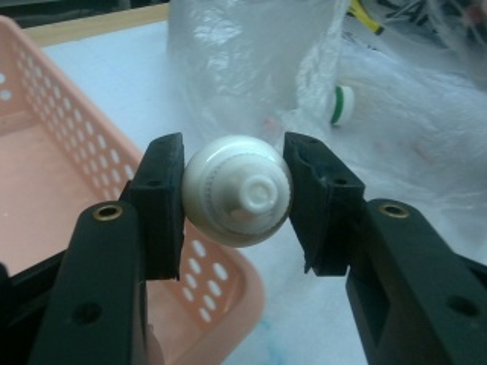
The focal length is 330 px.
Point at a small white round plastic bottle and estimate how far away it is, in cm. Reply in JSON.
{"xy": [238, 199], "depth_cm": 8.1}
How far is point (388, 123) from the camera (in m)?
0.369
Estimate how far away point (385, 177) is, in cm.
30.9
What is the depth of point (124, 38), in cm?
42.0
